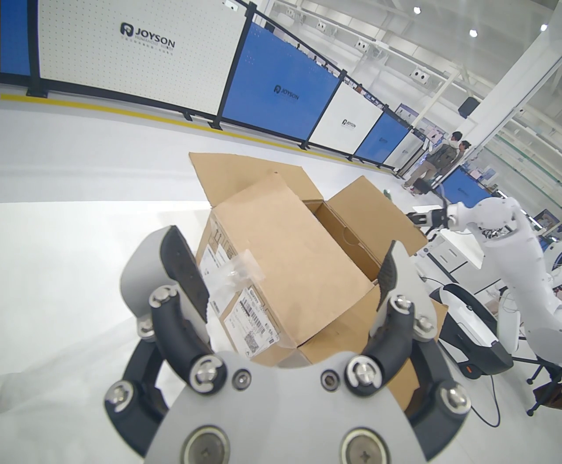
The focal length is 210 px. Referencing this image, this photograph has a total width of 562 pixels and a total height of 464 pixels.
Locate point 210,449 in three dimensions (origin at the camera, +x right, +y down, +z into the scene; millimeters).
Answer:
(-18, 51, 46)

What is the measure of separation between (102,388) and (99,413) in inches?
1.11

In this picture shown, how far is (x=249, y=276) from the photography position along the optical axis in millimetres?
272

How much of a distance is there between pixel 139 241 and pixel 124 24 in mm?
2032

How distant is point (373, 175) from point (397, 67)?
302.5 centimetres

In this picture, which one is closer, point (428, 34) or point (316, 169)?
point (316, 169)

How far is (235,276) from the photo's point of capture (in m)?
0.28

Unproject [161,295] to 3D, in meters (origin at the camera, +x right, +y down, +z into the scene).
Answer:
(-0.044, 0.022, 0.072)

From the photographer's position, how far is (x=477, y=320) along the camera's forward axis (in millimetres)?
1494

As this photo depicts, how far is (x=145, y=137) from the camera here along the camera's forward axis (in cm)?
163.1

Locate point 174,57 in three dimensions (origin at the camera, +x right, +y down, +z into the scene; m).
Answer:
(-0.975, -1.504, 1.712)

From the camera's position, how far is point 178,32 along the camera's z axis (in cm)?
159.6

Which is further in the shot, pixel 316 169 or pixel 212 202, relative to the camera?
pixel 316 169

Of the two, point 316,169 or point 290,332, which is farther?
point 316,169

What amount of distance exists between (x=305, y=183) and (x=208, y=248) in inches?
11.45

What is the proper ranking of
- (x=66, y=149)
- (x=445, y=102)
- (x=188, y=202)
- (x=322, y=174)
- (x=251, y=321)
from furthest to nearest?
1. (x=445, y=102)
2. (x=322, y=174)
3. (x=66, y=149)
4. (x=188, y=202)
5. (x=251, y=321)

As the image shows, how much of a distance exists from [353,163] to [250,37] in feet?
9.20

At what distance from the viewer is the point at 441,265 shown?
260.4 cm

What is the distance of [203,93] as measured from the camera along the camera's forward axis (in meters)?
2.06

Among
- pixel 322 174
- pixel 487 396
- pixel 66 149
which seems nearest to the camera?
pixel 66 149

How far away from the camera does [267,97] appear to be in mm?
2394

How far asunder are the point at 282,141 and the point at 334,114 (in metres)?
0.87

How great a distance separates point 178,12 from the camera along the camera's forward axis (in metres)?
1.50
